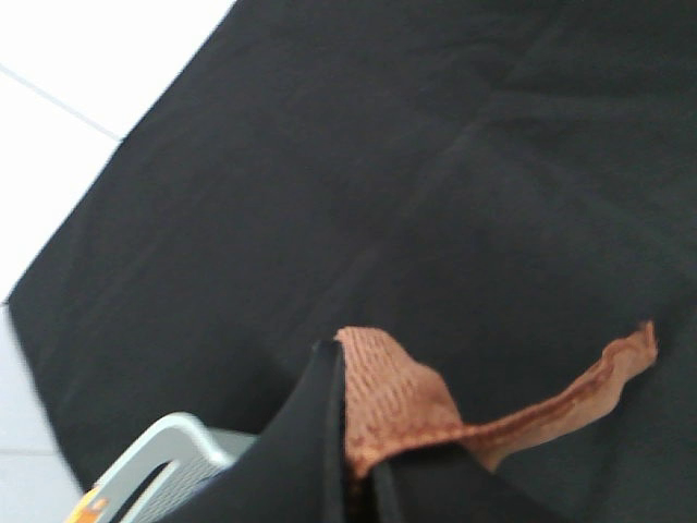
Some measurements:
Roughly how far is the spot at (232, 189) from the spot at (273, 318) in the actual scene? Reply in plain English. As the crow flies, the spot at (232, 189) to the spot at (273, 318) is 24.0cm.
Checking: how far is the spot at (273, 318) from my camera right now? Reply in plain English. The camera is separated from the spot at (273, 318) by 70.8cm.
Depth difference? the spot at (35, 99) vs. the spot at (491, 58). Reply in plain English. Taking the spot at (491, 58) as the reference, the spot at (35, 99) is farther away by 23.8cm.
